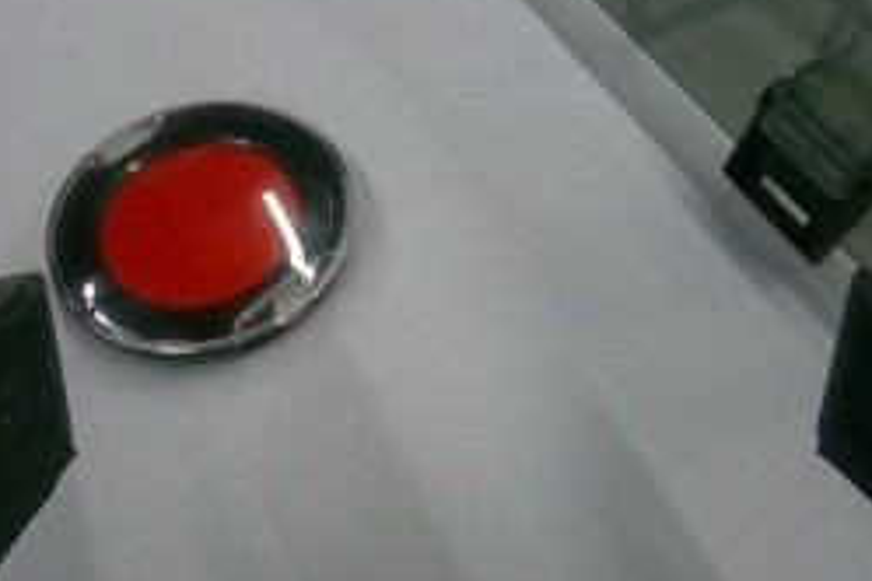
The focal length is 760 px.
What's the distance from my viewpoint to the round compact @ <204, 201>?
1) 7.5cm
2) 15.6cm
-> 2) 15.6cm
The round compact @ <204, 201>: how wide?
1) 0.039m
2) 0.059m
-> 2) 0.059m
